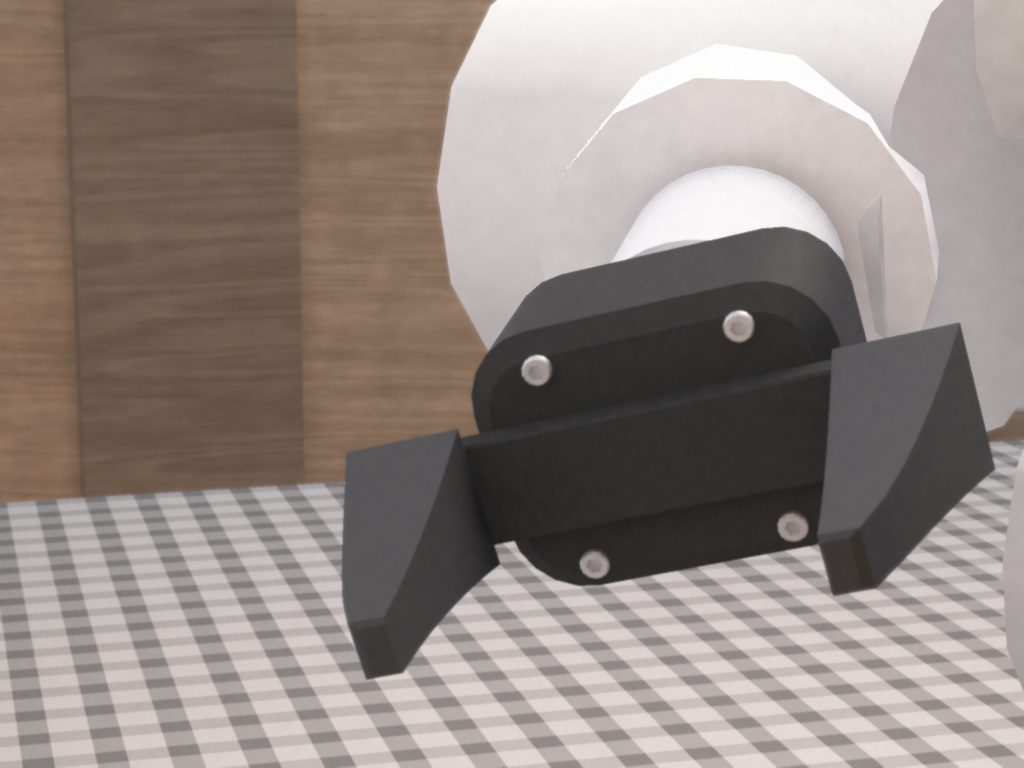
Q1. How far is the surface at (597,164) from me, looking through this camera (centimeters)?
A1. 44 centimeters.

Q2. How far is the surface at (763,331) from me, looking through this camera (centimeters)?
A2. 34 centimeters.

Q3. How far is the surface at (82,179) from me, looking through this camera (centimeters)?
A3. 310 centimeters.

Q4. How far is the surface at (964,590) from me, looking through this camera (centimeters)?
A4. 108 centimeters.

Q5. How far is the surface at (744,177) from me, looking through this camera (centimeters)?
A5. 43 centimeters.

Q6. How far is the surface at (815,119) from me, looking through this camera (centimeters)?
A6. 43 centimeters.

Q7. What's the spatial distance between the surface at (763,331) and the surface at (964,590) (centimeters)?
A7. 77 centimeters.

Q8. Distance of the surface at (985,249) from the lens (centimeters)?
A8. 48 centimeters.

